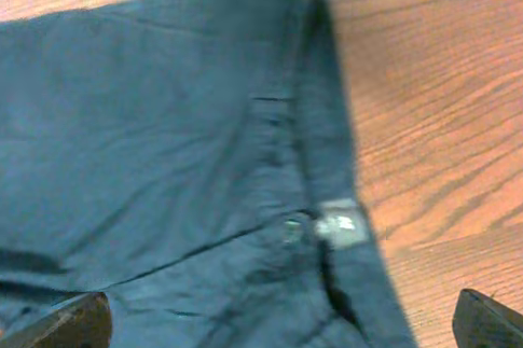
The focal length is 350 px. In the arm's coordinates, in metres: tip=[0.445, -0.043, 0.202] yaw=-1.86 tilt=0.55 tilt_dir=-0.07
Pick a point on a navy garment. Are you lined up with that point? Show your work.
Navy garment: at (147, 155)
Going straight down, the gripper lands at: (311, 257)
Gap right in the image ≈ -0.153 m
Gap up in the image ≈ 0.091 m
Image right, in the arm's axes = (cos(yaw), sin(yaw)) = (cos(-1.86), sin(-1.86)) = (-0.285, -0.958)
Image up, in the arm's axes = (-sin(yaw), cos(yaw)) = (0.958, -0.285)
Move = gap right · image right + gap up · image up = -0.153 · (-0.285, -0.958) + 0.091 · (0.958, -0.285) = (0.131, 0.121) m
New position = tip + move = (0.445, -0.043) + (0.131, 0.121) = (0.576, 0.078) m
Length of the move = √(0.131² + 0.121²) = 0.178 m
Lined up (within 0.02 m)? 0.178 ≥ 0.02, so no
